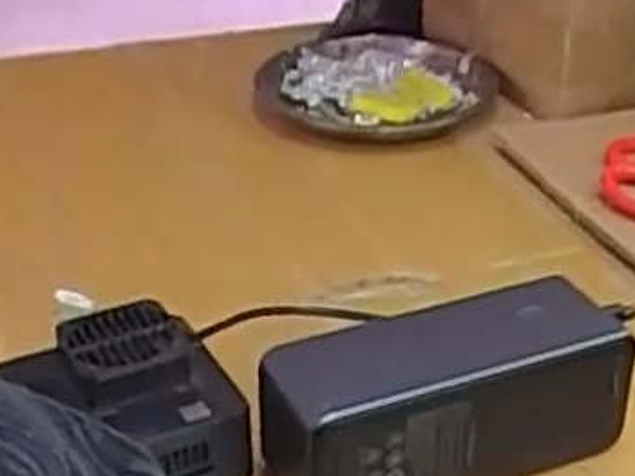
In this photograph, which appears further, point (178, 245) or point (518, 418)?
point (178, 245)

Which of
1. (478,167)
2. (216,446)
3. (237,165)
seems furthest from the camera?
(237,165)

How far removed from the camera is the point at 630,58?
2.404 ft

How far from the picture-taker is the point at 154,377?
0.420 meters

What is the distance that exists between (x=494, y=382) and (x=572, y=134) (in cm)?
33.8

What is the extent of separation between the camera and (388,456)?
388mm

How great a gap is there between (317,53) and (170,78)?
0.099 meters

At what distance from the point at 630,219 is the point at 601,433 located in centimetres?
17.8

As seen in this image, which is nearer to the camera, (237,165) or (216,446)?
(216,446)

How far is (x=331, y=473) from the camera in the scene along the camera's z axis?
388 millimetres

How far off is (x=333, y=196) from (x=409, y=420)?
33.2 cm

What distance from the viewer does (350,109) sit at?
2.361 feet

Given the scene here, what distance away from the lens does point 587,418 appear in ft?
1.409

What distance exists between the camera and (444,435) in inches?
15.54

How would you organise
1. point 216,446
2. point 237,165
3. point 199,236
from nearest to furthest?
point 216,446 → point 237,165 → point 199,236

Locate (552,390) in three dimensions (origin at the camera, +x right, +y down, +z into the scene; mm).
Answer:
(84, 54, 416)

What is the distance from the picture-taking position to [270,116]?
711 mm

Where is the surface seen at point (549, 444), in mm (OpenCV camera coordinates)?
(86, 76, 429)

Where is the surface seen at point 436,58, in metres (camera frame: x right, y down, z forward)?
(0.081, -0.121, 0.795)

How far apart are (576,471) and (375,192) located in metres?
0.277

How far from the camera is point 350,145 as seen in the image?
0.693 m

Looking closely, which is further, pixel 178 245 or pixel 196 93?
pixel 178 245

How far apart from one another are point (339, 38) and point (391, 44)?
0.036 meters
